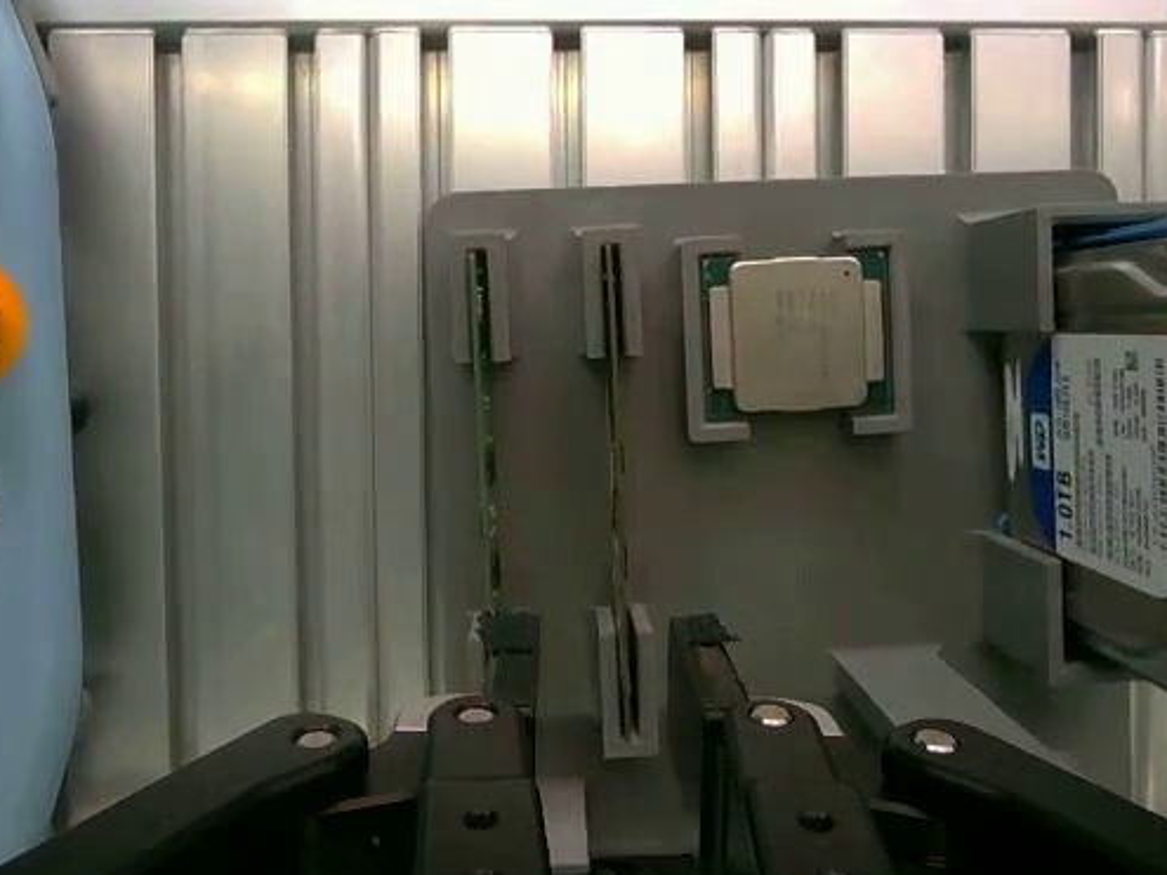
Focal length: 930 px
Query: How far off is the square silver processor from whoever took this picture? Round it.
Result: approximately 26 centimetres
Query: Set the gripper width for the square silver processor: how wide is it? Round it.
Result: approximately 4 centimetres
